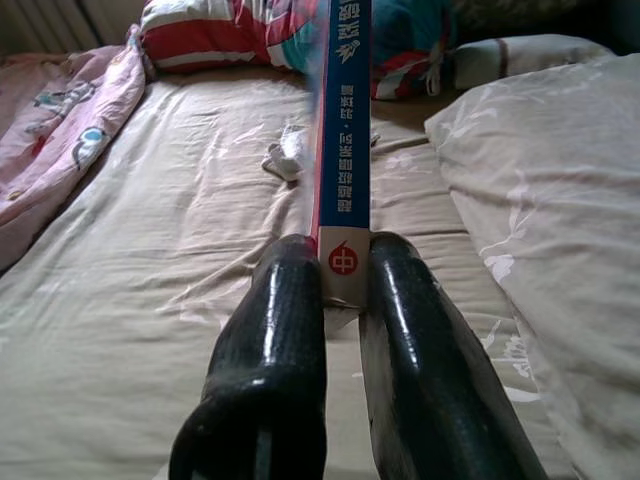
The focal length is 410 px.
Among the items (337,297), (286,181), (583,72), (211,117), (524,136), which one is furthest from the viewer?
(211,117)

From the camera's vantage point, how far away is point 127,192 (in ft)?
2.335

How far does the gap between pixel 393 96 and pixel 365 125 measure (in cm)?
70.8

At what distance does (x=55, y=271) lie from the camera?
1.896ft

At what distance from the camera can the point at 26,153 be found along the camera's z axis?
0.832 meters

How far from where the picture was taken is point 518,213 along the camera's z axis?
39.3cm

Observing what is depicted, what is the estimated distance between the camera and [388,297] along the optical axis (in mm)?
71

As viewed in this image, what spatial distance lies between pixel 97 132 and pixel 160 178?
209 millimetres

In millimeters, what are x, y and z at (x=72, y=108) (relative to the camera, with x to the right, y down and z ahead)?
(-595, -310, 977)

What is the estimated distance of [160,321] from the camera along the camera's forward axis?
475mm

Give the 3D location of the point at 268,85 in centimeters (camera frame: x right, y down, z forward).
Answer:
(-10.8, -34.4, 91.9)

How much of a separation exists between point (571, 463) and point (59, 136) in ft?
3.341

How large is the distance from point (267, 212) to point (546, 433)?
0.435 m

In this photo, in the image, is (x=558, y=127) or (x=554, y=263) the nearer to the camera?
(x=554, y=263)

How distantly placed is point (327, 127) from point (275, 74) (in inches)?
36.92

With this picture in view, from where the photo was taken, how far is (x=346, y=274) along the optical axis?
0.084 m

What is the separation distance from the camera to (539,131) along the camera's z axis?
445 mm

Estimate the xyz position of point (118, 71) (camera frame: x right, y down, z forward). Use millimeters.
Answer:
(-501, -417, 1014)

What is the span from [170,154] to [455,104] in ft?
1.753

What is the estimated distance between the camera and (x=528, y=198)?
388 mm

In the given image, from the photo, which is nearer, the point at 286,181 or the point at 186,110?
the point at 286,181

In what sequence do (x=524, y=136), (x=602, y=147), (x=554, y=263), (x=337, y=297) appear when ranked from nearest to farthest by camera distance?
(x=337, y=297) → (x=554, y=263) → (x=602, y=147) → (x=524, y=136)

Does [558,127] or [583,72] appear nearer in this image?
[558,127]
